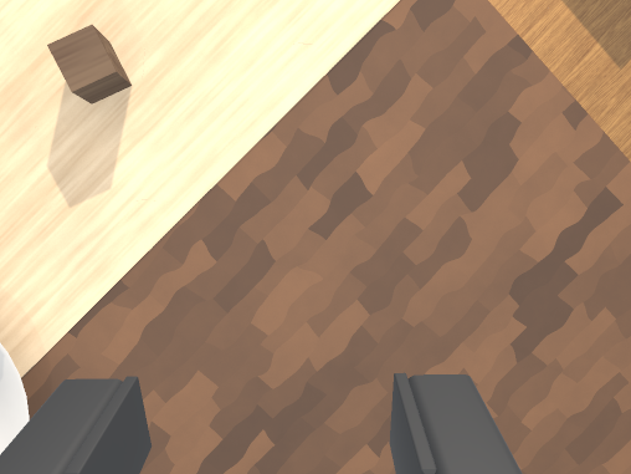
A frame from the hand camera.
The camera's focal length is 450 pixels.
### What offset, measured in the gripper's frame, separates the fingertips from the cube at (90, 65)?
About 140 millimeters left, 73 millimeters up and 254 millimeters forward.

### Where is the surface at (225, 353) left-right relative to the gripper fingers, and how far?
My estimate is 63 millimeters left.

### Question for the scene: gripper goes 500 millimeters ahead in its facing direction — is the surface at (225, 353) still beyond it? Yes or no?
No.

